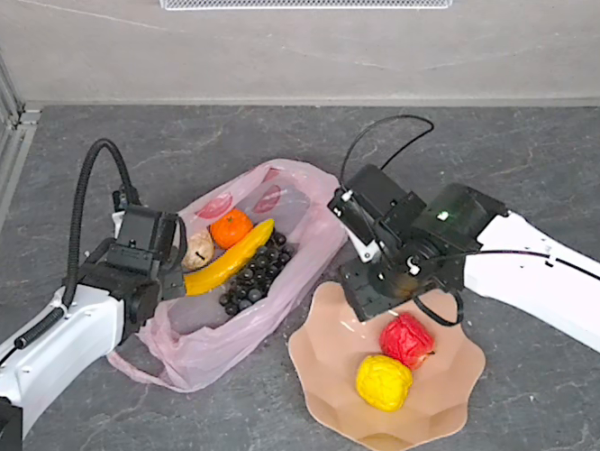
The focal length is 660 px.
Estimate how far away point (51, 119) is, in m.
1.222
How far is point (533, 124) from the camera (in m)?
1.213
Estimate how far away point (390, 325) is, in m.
0.882
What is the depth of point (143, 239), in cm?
70.3
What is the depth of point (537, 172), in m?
1.137
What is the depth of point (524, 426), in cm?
86.1
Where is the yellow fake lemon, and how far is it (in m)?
(380, 378), 0.838 m
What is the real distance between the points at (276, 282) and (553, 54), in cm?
66.8
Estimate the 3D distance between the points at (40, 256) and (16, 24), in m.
0.405
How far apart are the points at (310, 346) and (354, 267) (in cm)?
21.9
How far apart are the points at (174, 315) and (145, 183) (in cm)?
25.5
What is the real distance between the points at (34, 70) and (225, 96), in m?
0.353
